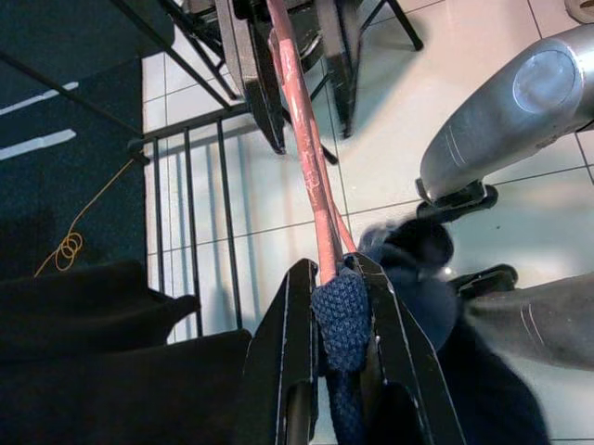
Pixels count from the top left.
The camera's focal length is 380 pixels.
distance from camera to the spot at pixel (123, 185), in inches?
45.7in
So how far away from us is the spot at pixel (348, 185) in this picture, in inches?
36.3in
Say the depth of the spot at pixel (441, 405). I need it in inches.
2.5in
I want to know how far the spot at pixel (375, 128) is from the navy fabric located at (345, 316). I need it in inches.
36.1in
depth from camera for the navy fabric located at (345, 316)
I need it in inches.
3.0in
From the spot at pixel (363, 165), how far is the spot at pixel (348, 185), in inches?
2.4in
